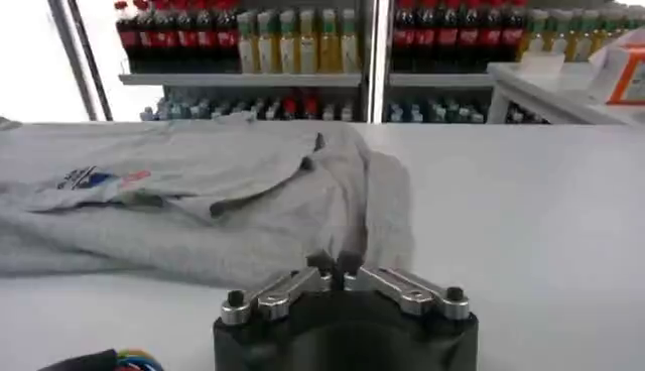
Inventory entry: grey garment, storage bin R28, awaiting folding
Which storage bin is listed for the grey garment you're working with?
Bin R28
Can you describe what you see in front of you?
A crumpled light grey garment lies on a white table, with my black and metal gripper at the bottom edge and some coloured wires in the lower left corner. Behind the table are lit shelves lined with bottles, including dark drinks with red labels and yellow-orange ones. A white and orange item sits on another white surface at the upper right.
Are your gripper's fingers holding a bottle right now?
No, they aren't.
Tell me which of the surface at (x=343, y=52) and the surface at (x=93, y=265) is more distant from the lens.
The surface at (x=343, y=52).
